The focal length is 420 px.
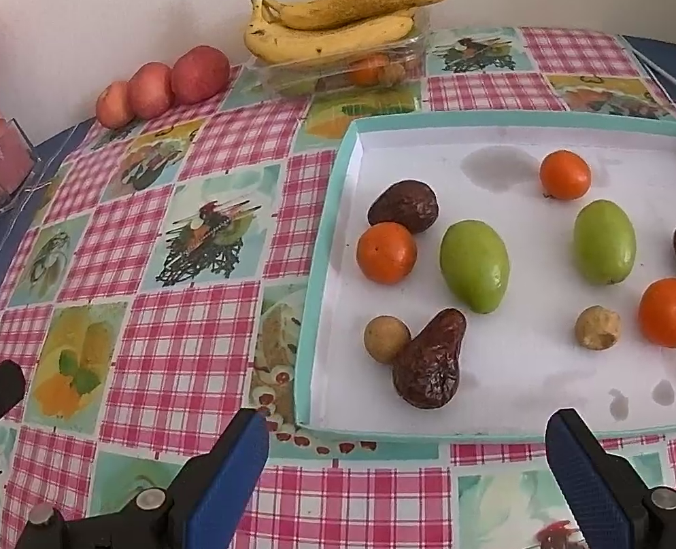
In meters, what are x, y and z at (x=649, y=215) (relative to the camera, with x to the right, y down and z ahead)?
(0.211, -0.045, 0.228)

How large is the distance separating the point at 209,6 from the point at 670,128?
54.9 cm

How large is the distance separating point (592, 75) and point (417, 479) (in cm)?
41.8

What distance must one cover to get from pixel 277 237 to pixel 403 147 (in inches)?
4.73

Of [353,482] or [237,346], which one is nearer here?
[353,482]

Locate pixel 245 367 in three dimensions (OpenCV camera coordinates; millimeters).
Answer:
(-59, 57, 254)

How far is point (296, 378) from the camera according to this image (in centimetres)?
20.5

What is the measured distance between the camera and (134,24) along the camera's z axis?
481 millimetres

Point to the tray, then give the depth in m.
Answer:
[332,272], 0.258 m

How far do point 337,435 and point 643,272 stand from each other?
207 millimetres

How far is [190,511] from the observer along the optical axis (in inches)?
2.70

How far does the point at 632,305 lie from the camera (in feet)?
0.657

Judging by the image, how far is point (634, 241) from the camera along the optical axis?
188mm

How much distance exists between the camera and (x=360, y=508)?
0.188 m

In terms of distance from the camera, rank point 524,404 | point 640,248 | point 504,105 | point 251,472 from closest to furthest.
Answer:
point 251,472 → point 524,404 → point 640,248 → point 504,105

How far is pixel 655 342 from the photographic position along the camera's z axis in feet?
0.575

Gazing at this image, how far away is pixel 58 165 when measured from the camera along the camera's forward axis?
1.792 ft

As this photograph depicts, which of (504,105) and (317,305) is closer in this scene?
(317,305)
